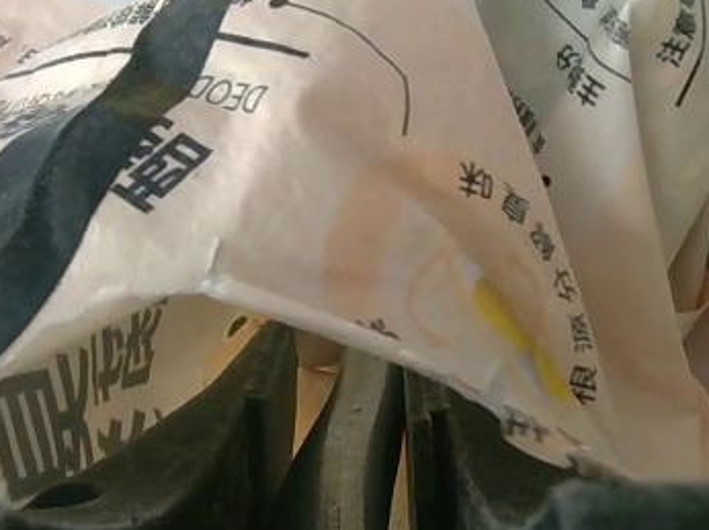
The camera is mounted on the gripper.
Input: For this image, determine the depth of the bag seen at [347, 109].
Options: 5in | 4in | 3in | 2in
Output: 4in
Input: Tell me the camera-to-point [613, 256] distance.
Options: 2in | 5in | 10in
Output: 5in
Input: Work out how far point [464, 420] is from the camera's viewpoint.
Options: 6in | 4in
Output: 4in
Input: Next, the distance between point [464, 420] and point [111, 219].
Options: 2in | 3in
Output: 2in
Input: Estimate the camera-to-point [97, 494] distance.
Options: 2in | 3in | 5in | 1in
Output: 3in
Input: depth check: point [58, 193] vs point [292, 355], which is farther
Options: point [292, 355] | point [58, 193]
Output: point [292, 355]
